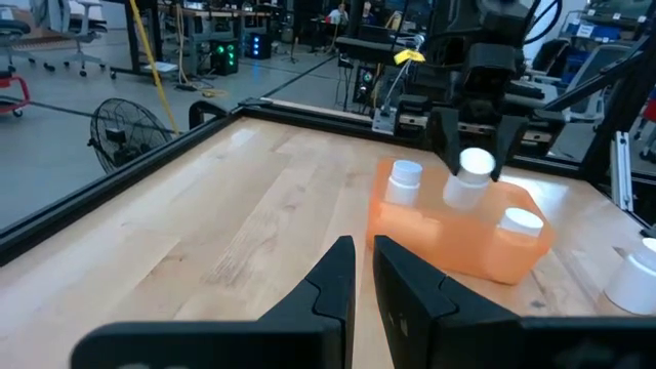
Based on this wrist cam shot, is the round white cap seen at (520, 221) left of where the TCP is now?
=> nope
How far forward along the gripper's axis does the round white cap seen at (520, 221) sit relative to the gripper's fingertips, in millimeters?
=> roughly 196 millimetres
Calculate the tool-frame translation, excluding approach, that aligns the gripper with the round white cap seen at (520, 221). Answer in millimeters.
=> right: 174 millimetres / down: 86 millimetres
